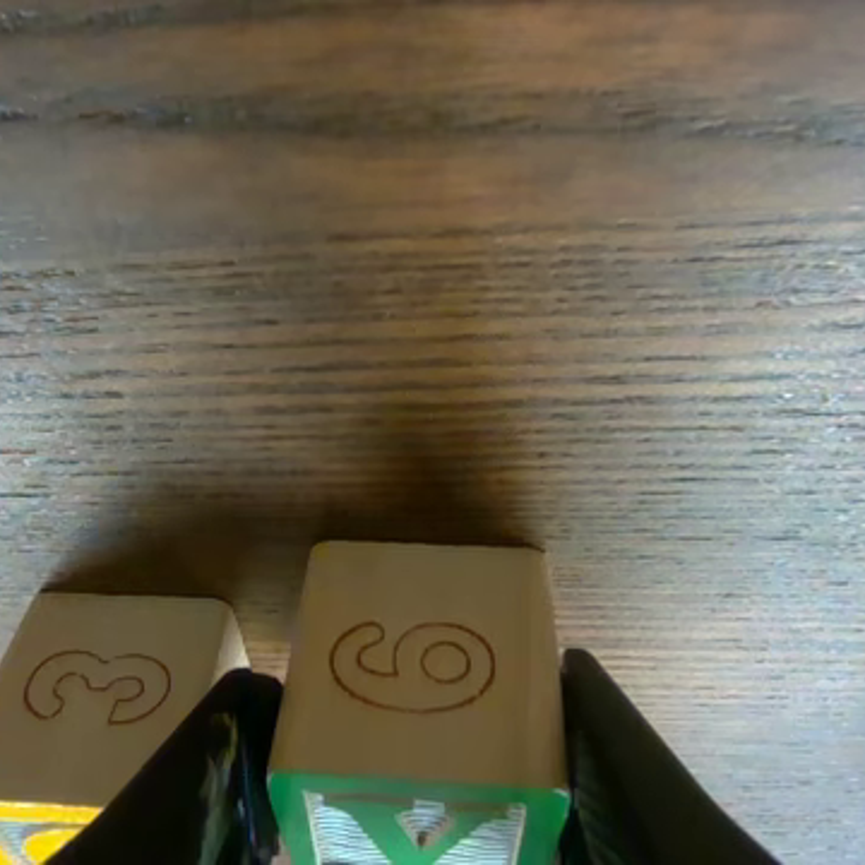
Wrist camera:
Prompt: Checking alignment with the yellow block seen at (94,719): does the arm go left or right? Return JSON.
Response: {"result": "left"}

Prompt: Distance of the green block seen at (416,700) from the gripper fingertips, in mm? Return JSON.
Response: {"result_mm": 19}

